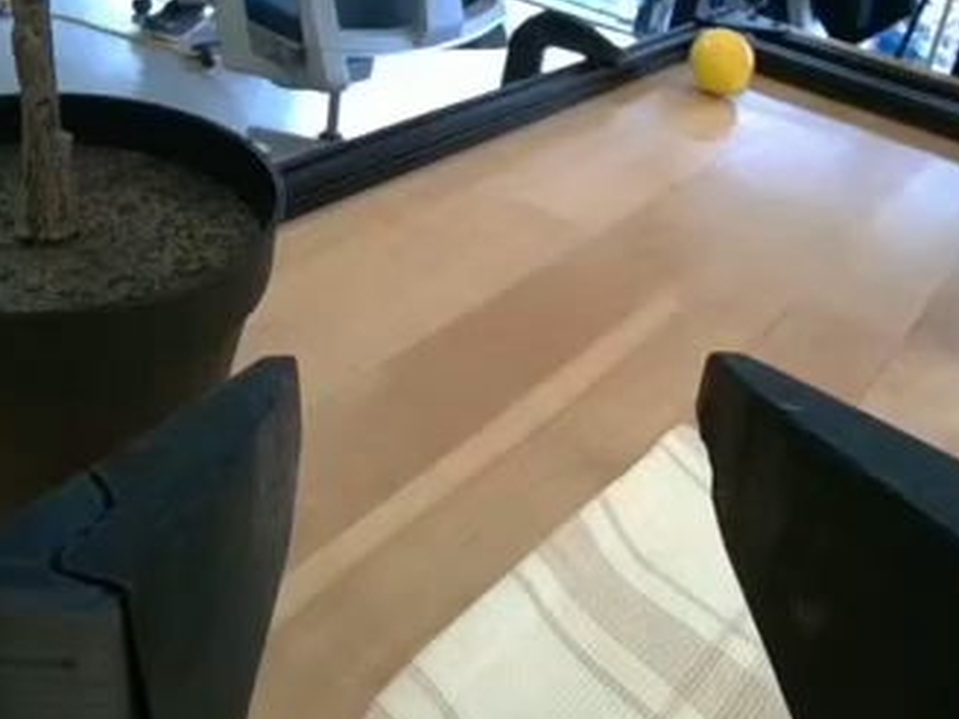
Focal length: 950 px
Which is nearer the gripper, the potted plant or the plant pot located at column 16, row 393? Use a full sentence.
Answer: Looking at the plant pot and the potted plant, the one closer to the robot's fingers is the plant pot.
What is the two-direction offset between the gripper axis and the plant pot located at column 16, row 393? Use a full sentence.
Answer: The sideways and vertical offset from the gripper's axis to the plant pot located at column 16, row 393 is 0.092 m left and 0.044 m down.
